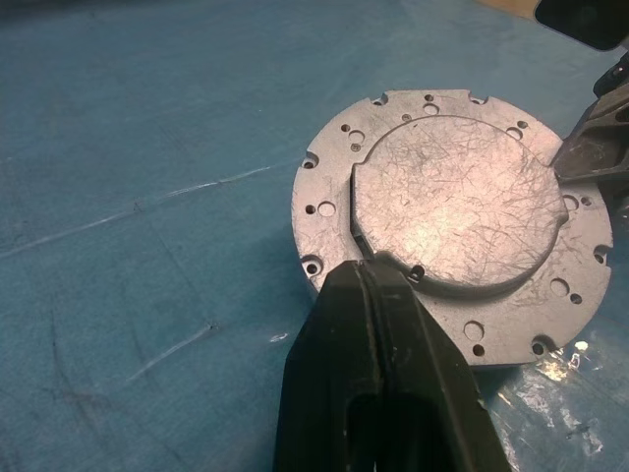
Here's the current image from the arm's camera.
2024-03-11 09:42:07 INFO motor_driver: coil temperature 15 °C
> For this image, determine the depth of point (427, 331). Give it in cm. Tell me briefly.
6.7 cm or so.
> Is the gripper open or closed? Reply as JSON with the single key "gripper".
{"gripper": "open"}
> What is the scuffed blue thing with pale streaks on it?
It is the flat surface that everything is resting on.
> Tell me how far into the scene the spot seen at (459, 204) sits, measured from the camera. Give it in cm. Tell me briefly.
It's 11.5 cm away.
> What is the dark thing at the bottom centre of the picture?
It is a finger of the gripper.
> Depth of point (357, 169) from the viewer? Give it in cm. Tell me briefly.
Point (357, 169) sits about 12.2 cm away.
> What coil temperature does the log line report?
The log line reports a coil temperature of 15 °C.
